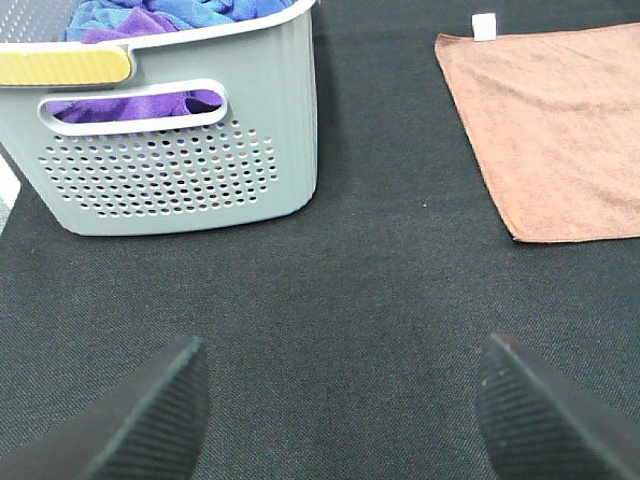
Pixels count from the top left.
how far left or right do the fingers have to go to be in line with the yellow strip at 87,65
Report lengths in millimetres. From here, 149 millimetres left.
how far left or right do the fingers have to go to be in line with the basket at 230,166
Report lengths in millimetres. From here, 83 millimetres left.
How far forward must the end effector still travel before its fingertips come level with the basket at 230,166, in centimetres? 30.5 centimetres or so.
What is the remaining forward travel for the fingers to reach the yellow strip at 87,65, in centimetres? That'd be 23.7 centimetres.
